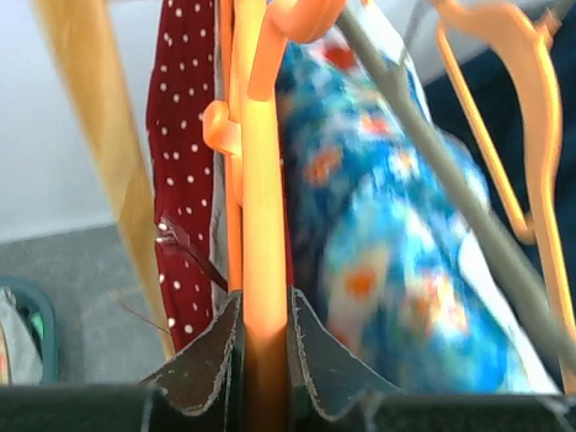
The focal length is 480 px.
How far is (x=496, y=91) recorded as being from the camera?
502 mm

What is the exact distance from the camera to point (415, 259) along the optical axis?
0.231m

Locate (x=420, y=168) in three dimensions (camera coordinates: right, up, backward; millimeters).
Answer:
(70, 25, -260)

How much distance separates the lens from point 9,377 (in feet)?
1.667

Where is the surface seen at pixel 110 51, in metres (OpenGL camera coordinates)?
(-0.047, 0.044, -0.129)

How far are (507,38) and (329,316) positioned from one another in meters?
0.170

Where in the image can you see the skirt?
[184,139]

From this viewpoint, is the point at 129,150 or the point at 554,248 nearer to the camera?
the point at 129,150

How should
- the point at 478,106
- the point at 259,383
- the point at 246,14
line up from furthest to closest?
the point at 478,106 > the point at 246,14 > the point at 259,383

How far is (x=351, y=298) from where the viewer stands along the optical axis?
244mm

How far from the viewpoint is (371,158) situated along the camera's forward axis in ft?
0.837

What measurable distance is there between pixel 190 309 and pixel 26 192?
56.6 centimetres

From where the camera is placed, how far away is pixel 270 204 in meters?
0.121

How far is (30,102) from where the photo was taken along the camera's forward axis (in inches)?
20.87

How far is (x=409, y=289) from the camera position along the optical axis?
0.226 meters

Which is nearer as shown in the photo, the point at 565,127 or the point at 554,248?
the point at 554,248

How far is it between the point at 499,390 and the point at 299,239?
0.126 meters

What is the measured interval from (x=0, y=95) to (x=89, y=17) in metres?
0.478
